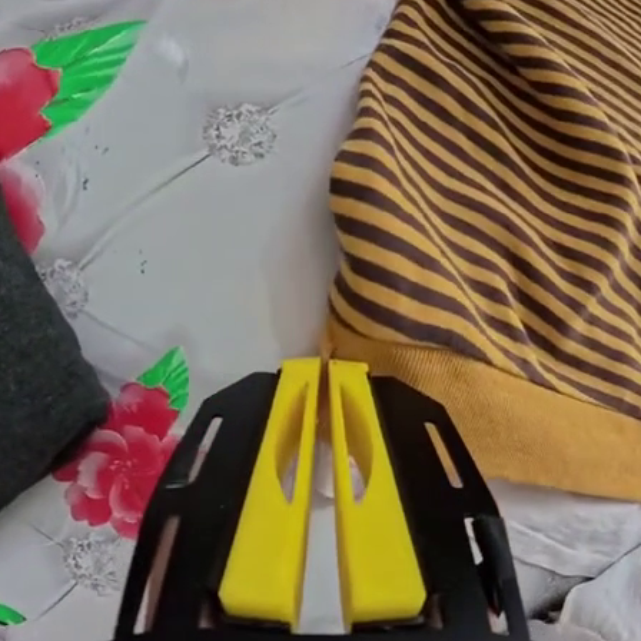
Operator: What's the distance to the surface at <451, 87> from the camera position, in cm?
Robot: Roughly 20.8 cm.
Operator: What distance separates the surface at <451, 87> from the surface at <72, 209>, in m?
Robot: Roughly 0.217 m.
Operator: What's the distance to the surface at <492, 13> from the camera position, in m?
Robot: Roughly 0.197 m.
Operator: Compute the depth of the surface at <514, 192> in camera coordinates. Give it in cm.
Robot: Roughly 22.0 cm.
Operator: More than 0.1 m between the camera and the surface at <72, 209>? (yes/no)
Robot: Yes.
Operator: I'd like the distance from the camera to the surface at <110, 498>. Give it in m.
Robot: Roughly 0.180 m.
